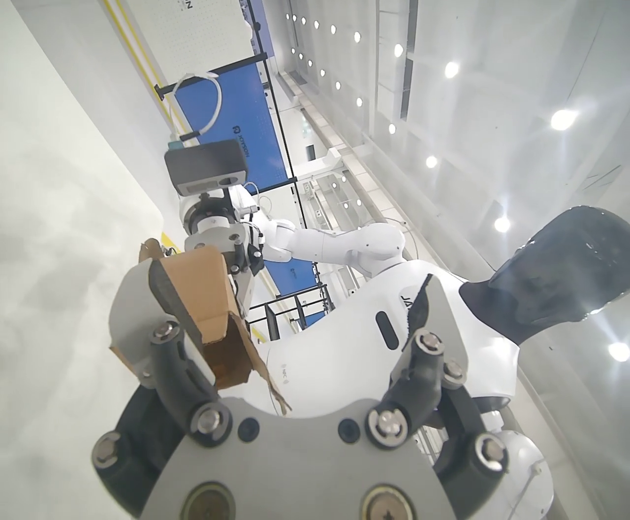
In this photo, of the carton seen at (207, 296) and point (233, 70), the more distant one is point (233, 70).
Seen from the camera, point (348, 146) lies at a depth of 6.2 m.
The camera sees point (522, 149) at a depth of 3.0 m.
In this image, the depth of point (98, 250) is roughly 0.4 m.
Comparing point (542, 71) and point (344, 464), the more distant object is point (542, 71).
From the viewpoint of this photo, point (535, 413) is 3.5 m away.
